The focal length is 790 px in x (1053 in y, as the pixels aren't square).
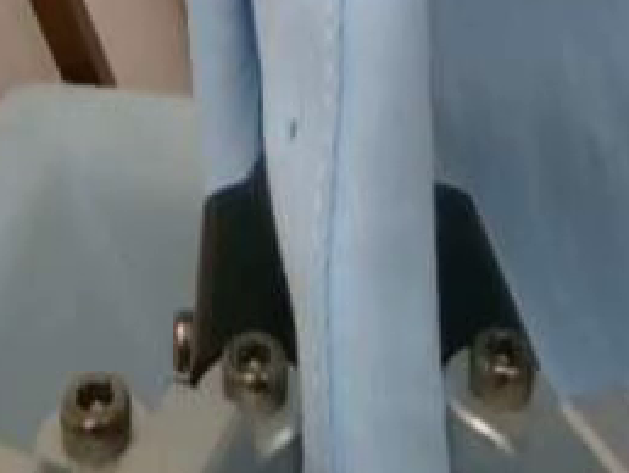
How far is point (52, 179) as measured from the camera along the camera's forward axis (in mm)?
648

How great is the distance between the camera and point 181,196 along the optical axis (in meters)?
0.666

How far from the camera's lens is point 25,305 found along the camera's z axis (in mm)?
600

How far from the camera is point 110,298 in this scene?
67.7cm

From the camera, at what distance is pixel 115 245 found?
67.9 centimetres

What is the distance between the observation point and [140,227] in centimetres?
67.6

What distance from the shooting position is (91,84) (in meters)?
0.722
